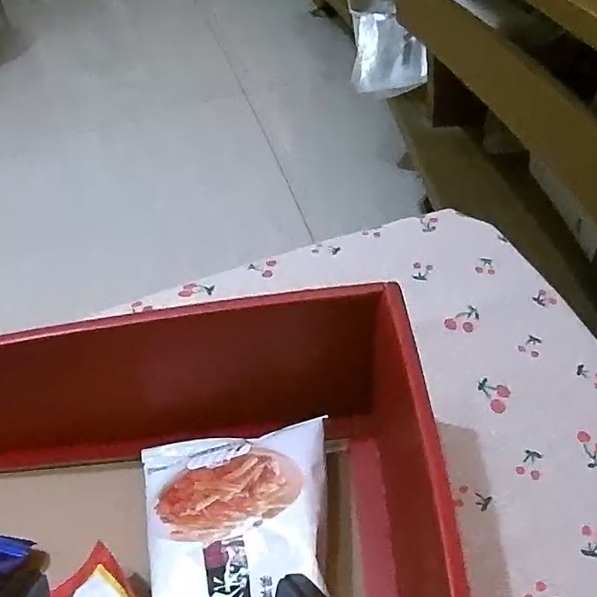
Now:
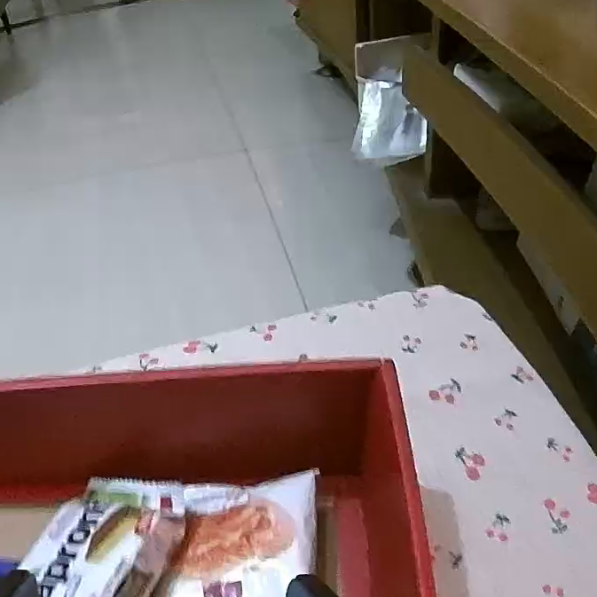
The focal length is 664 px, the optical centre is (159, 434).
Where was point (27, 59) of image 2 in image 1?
[19, 26]
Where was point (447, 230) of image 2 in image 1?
[455, 157]
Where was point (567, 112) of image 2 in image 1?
[568, 17]
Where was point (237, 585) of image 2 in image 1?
[240, 544]
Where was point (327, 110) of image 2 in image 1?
[325, 48]
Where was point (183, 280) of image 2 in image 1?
[189, 230]
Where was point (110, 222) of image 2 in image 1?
[111, 177]
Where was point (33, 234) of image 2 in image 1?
[34, 197]
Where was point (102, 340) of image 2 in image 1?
[110, 296]
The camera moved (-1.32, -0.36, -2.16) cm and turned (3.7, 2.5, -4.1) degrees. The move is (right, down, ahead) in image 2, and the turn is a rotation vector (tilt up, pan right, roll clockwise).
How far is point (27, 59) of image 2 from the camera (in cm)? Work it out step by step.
Same point in image 1: (19, 26)
Lens distortion: too large to triangulate
Depth ≈ 169.7 cm
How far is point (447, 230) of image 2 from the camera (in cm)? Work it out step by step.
Same point in image 1: (455, 157)
Lens distortion: too large to triangulate
Depth ≈ 63.8 cm
